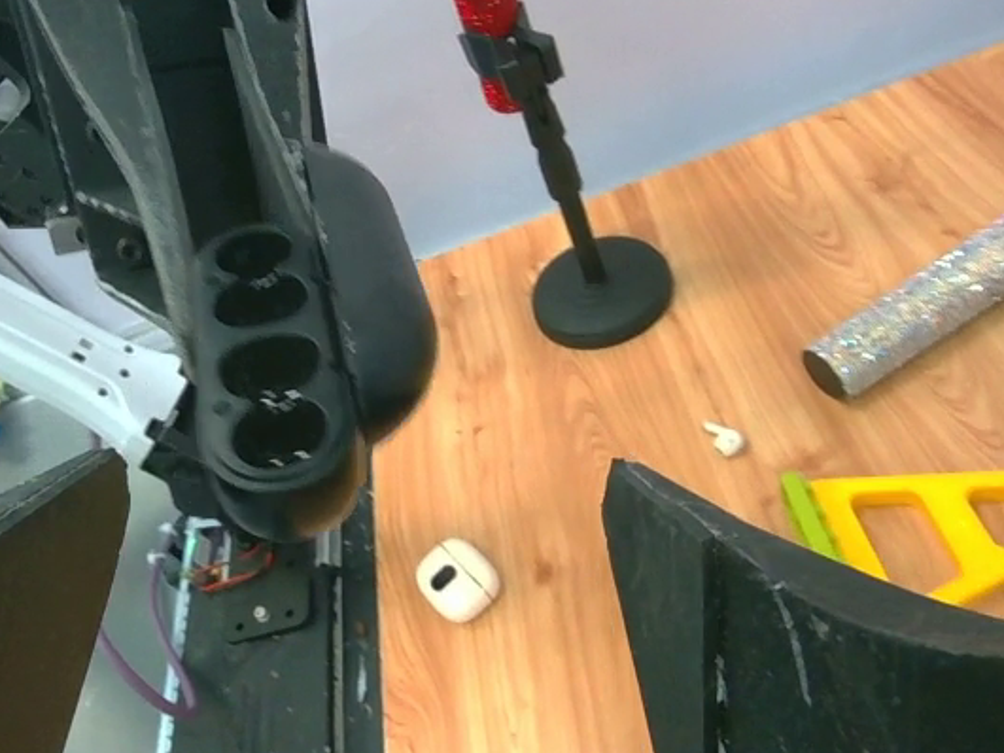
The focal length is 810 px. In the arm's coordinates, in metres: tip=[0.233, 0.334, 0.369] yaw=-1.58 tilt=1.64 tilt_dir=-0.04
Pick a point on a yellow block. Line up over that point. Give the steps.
Yellow block: at (946, 494)
Going straight down, the gripper lands at: (362, 473)
Gap right in the picture ≈ 0.189 m
Gap up in the picture ≈ 0.165 m (measured in the arm's xy plane; from this camera angle, the point appears below the landing spot)
Picture right, in the arm's axes = (cos(yaw), sin(yaw)) = (cos(-1.58), sin(-1.58)) = (-0.009, -1.000)
Picture up, in the arm's axes = (-sin(yaw), cos(yaw)) = (1.000, -0.009)
Move = gap right × picture right + gap up × picture up = 0.189 × (-0.009, -1.000) + 0.165 × (1.000, -0.009) = (0.163, -0.190) m
New position = tip + move = (0.233, 0.334) + (0.163, -0.190) = (0.396, 0.144) m
Distance to move = √(0.163² + (-0.190)²) = 0.250 m
Lined up already (within 0.02 m)? 0.250 ≥ 0.02, so no
